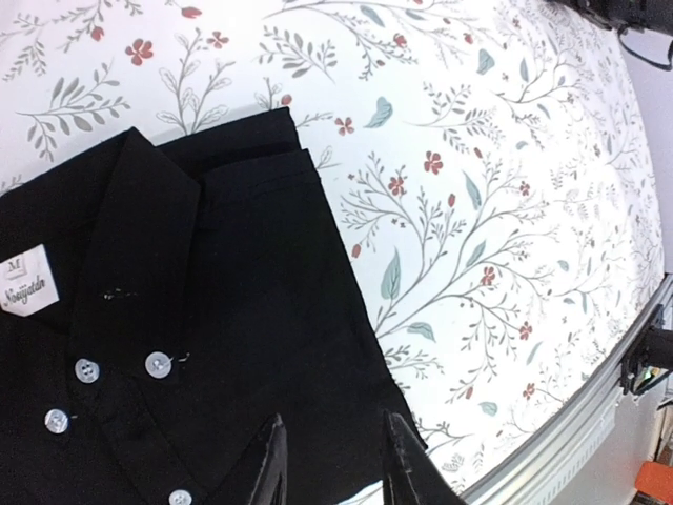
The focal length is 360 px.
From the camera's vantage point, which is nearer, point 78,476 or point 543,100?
point 78,476

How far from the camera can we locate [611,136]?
14.41 inches

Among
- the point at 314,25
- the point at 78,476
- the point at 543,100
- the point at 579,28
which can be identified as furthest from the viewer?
the point at 579,28

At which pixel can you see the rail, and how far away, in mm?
[589, 411], 342 mm

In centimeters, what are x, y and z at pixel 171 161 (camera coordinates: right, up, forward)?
(-7.0, 3.7, 14.2)

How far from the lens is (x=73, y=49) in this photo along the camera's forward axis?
0.468ft

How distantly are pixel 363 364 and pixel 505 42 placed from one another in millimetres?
310

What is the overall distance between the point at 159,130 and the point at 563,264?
351 mm

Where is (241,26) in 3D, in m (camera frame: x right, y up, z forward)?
(-0.055, 0.132, 0.182)

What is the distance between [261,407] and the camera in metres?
0.159

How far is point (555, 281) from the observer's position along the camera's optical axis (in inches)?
11.60

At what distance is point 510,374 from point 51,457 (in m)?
0.325

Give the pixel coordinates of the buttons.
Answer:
(159, 364)

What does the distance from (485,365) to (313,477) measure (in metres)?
0.159

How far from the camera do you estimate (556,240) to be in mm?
295

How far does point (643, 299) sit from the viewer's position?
411 mm

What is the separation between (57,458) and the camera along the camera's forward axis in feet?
0.376

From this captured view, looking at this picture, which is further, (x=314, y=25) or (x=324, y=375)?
(x=314, y=25)

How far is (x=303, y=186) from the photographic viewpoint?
0.555 ft
